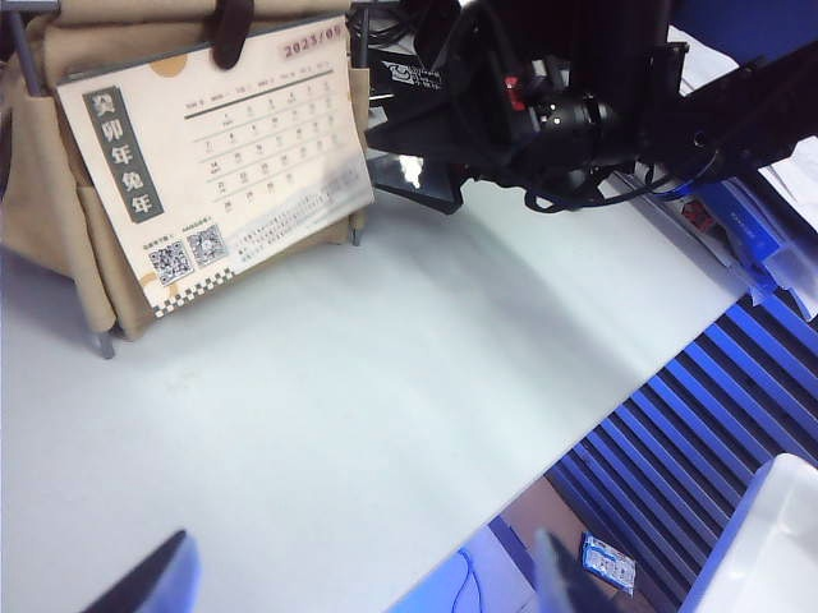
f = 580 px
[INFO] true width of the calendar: 12cm.
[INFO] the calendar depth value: 30cm.
